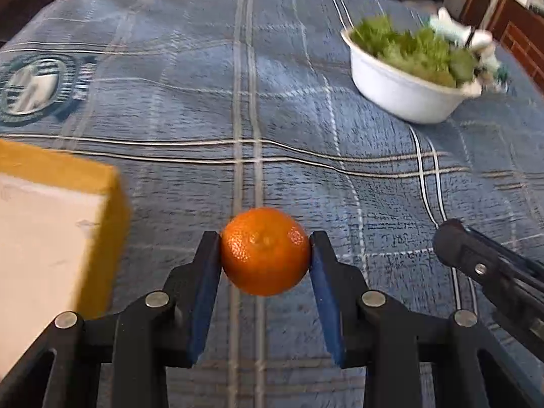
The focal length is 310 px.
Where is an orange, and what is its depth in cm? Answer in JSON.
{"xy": [265, 248], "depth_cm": 10.6}
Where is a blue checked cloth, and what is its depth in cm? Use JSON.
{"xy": [206, 82], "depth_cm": 28.3}
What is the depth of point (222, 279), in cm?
17.3
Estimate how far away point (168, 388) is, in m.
0.126
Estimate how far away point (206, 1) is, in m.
0.414
